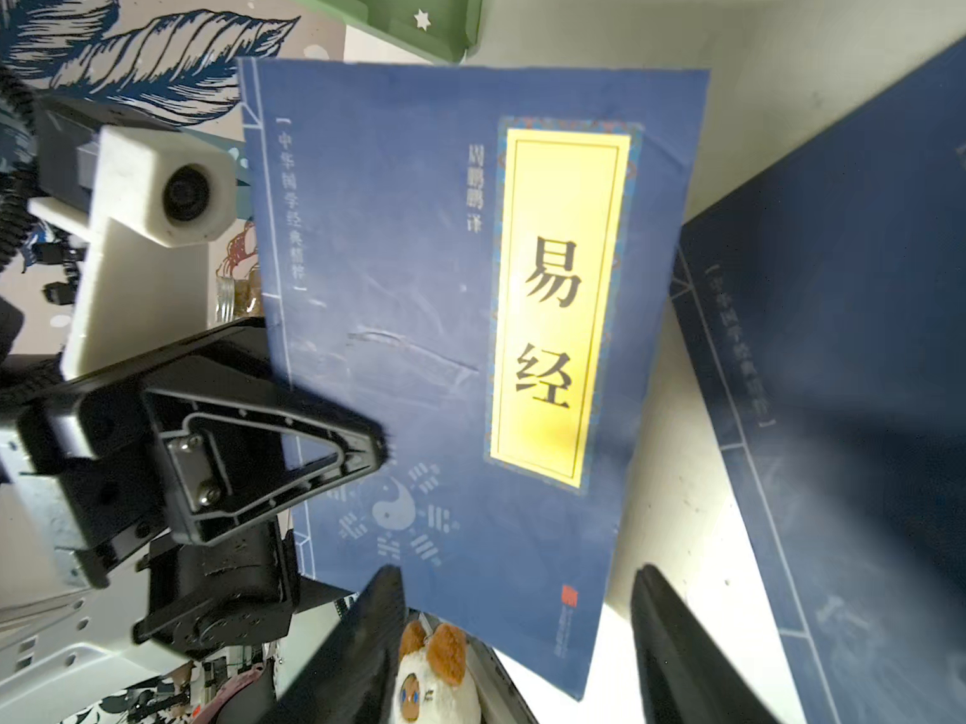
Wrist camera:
Moving 3 inches along the pointing direction, do the gripper's fingertips undershoot the yellow label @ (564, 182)? Format: JSON
Answer:
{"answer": false}
Does forward motion of 0.91 inches put the gripper's fingertips on the far side of the point level with the navy book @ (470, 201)? Format: JSON
Answer:
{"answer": false}
In the camera image, which side of the yellow label is the hand on: right or left? Format: JSON
Answer:
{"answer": "left"}
